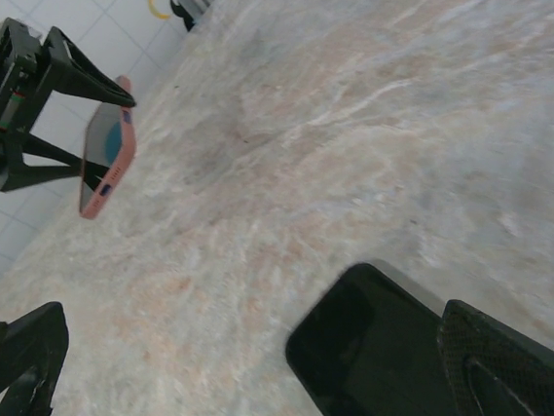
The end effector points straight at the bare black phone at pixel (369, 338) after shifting 6.1cm right and 8.5cm down.
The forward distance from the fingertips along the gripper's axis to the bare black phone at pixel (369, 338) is 7.1cm.
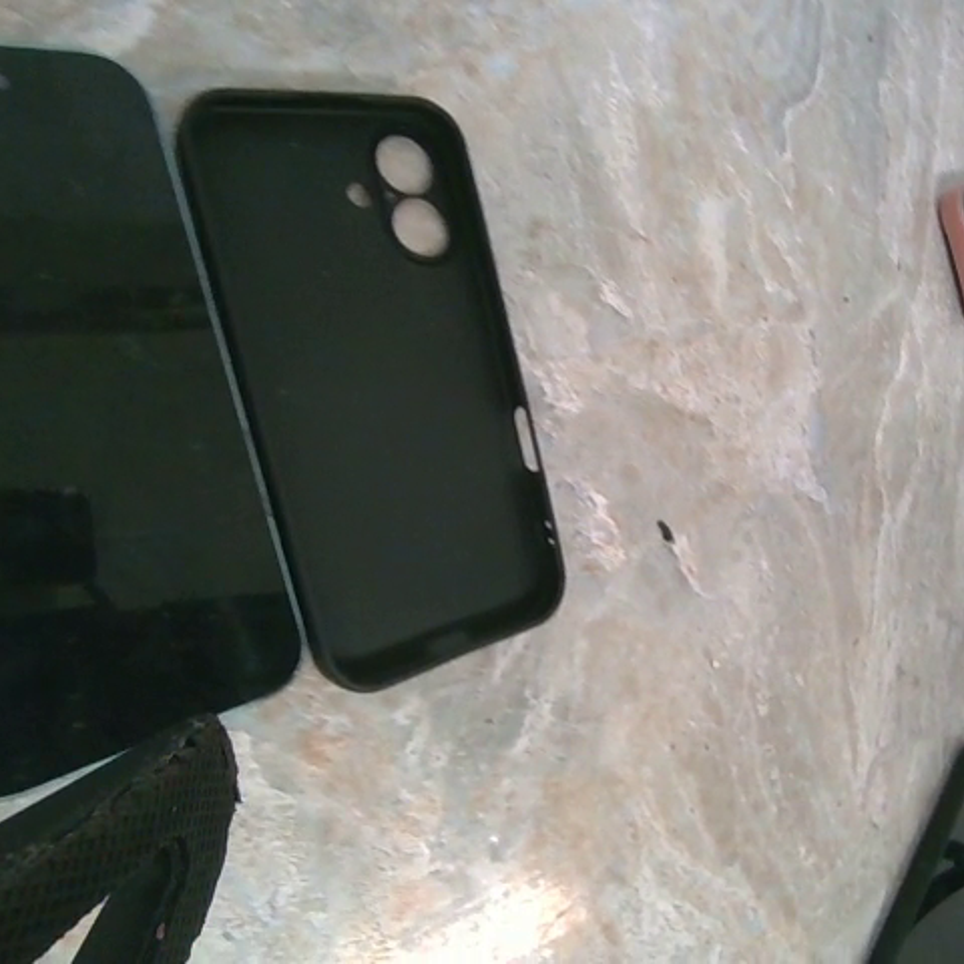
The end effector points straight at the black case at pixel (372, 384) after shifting 6.2cm left and 0.2cm up.
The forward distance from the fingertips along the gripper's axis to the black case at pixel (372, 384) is 12.6cm.
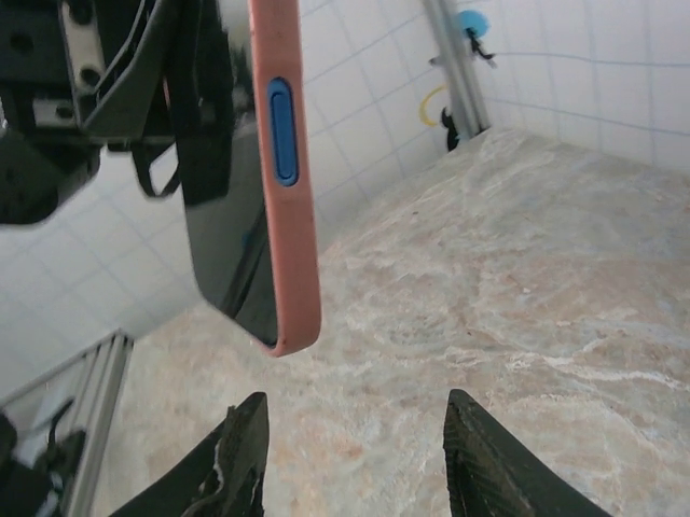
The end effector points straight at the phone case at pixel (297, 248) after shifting 1.4cm left and 3.4cm up.
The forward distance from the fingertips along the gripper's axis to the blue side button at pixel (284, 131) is 1.9cm.
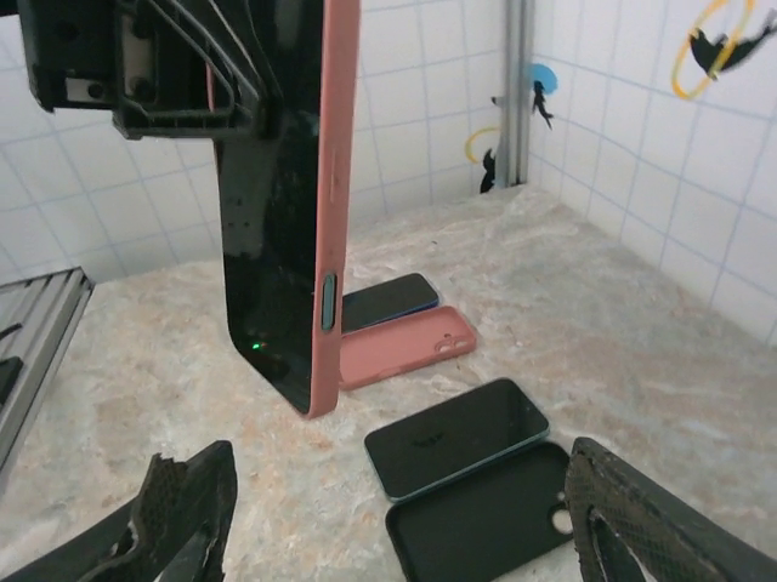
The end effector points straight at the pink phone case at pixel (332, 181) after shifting 2.0cm left and 4.2cm up.
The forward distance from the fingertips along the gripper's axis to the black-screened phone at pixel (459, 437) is 23.0cm.
